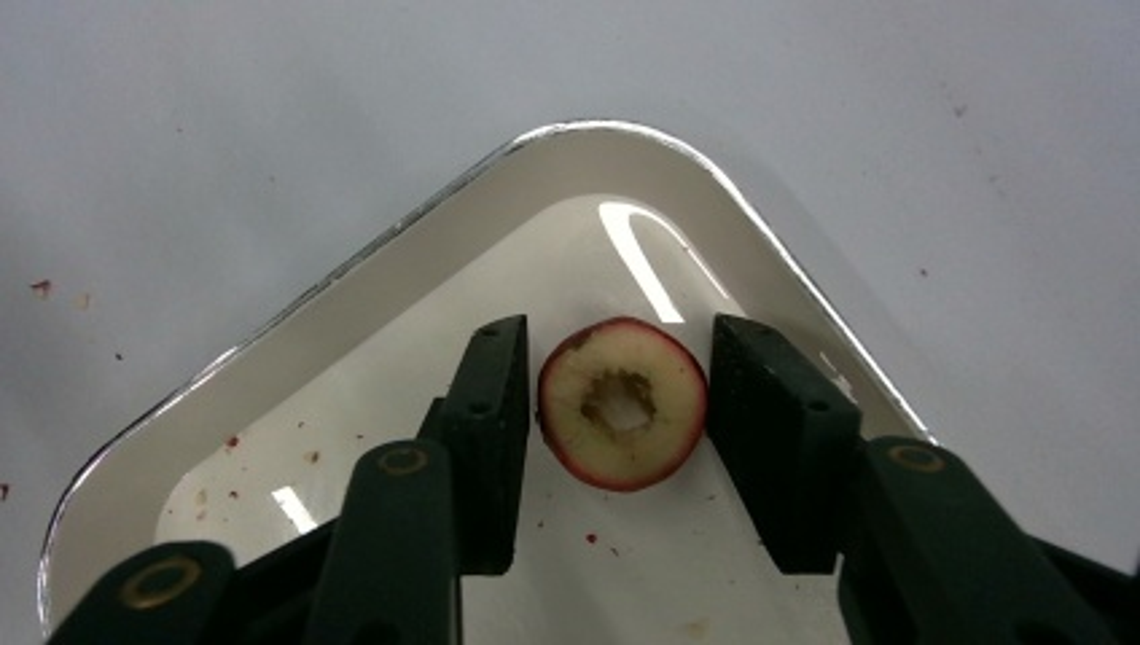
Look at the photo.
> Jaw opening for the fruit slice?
28 millimeters.
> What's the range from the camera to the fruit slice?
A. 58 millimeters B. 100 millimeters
B. 100 millimeters
